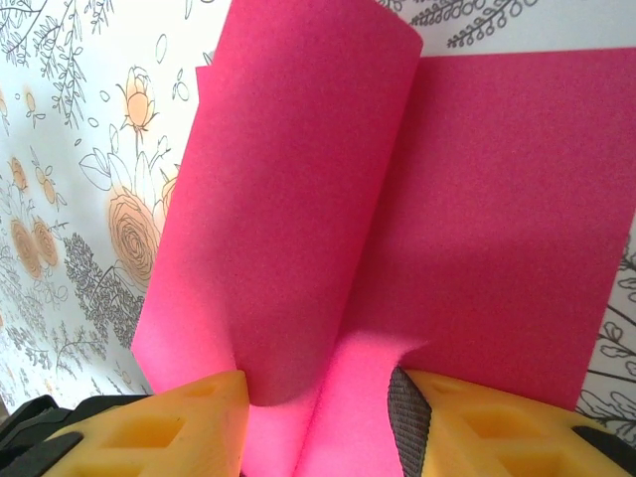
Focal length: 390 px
- How much distance separates the camera from the surface at [368, 425] (cm)? Reply in plain English.
- The estimated depth of the surface at [368, 425] from the camera is 9.5 cm.
- Tell me the distance from the camera to the surface at [492, 59]. Give it in cm. Reply in plain English.
- The surface at [492, 59] sits 6.1 cm from the camera.
- distance camera the surface at [84, 219]
Give it in cm. Reply in plain English.
- In this image, the depth of the surface at [84, 219] is roughly 17.5 cm.
- From where this photo was taken, how far away is the surface at [312, 40] (cm)? Reply in plain English.
- From where the picture was taken, the surface at [312, 40] is about 6.3 cm away.
- How far back from the lens is the surface at [197, 236] (cm)? Reply in plain English.
- The estimated depth of the surface at [197, 236] from the camera is 8.3 cm.
- In this picture, how far from the camera is the surface at [549, 239] (cm)? Reply in plain English.
- Measured from the camera, the surface at [549, 239] is 6.3 cm away.
- Estimate the camera's range to the surface at [325, 241]. Give it in cm. Reply in plain English.
- Seen from the camera, the surface at [325, 241] lies at a depth of 7.7 cm.
